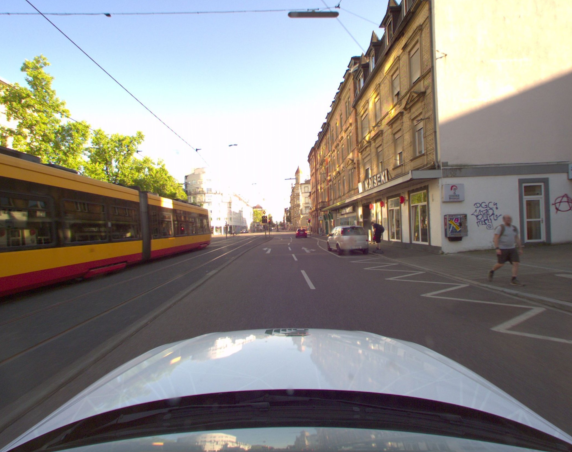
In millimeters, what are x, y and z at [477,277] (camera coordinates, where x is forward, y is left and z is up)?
(7501, -5371, -1436)

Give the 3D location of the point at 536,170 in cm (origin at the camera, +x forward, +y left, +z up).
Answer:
(1271, -1181, 261)

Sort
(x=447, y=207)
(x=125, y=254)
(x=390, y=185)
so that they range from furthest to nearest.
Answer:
(x=390, y=185)
(x=447, y=207)
(x=125, y=254)

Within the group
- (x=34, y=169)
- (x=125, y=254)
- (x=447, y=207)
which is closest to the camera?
(x=34, y=169)

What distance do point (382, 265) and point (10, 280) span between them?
10886mm

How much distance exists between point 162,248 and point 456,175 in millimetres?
14630

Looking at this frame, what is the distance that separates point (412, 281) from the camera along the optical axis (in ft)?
24.0

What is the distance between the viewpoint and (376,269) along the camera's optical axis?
9416mm

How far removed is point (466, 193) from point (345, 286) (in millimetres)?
9590

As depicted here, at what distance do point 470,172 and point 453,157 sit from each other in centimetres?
105

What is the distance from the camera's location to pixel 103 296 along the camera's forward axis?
608 cm

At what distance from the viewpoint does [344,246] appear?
47.2 ft

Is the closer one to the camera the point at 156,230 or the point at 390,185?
the point at 156,230

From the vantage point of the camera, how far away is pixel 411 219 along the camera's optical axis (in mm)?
15429

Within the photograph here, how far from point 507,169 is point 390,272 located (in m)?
8.91

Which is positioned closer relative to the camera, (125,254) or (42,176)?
(42,176)

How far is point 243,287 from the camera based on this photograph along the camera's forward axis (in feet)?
22.3

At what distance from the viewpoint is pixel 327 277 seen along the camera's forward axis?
8.15 meters

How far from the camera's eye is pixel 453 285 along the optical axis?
6724 mm

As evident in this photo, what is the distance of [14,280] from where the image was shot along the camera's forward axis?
5.77 metres

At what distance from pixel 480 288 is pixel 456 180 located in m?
7.99

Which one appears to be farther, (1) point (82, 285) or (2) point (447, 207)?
(2) point (447, 207)

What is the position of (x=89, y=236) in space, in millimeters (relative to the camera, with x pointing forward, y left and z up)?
(8282, 6170, -320)
